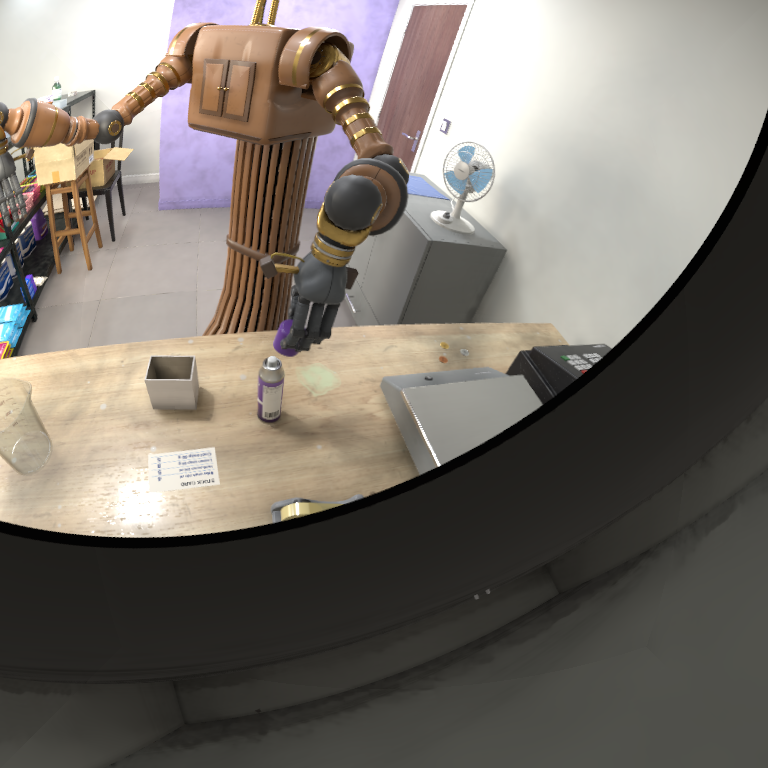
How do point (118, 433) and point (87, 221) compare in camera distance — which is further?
point (87, 221)

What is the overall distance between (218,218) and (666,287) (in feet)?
10.217

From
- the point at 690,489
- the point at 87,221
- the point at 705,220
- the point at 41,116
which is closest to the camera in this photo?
the point at 41,116

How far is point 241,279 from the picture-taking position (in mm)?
1371

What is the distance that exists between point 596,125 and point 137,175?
155.16 inches

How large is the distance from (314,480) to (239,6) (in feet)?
10.472

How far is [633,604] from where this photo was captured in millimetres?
511

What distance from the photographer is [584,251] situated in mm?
1246

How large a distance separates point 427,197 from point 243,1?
7.133ft

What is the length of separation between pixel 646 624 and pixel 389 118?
121.88 inches

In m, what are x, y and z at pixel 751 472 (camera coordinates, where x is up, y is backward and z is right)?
(-0.254, -0.739, 1.054)

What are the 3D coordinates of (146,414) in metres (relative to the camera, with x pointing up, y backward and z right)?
(-0.058, -0.648, -0.455)

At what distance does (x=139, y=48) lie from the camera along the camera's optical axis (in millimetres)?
2017

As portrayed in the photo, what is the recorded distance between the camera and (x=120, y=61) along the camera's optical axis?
2.024 metres

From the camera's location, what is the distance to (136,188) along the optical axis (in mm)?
2949

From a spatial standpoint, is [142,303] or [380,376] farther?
[142,303]

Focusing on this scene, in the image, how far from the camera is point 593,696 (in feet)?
0.820

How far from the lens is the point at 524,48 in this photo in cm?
122.2

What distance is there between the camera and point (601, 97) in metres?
0.993

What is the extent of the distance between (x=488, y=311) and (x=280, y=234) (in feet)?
3.404

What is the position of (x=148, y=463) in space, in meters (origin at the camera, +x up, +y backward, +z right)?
(-0.140, -0.587, -0.414)

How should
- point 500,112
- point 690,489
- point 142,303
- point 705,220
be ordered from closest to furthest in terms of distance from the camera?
point 705,220 < point 690,489 < point 500,112 < point 142,303

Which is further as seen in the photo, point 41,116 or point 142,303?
point 142,303
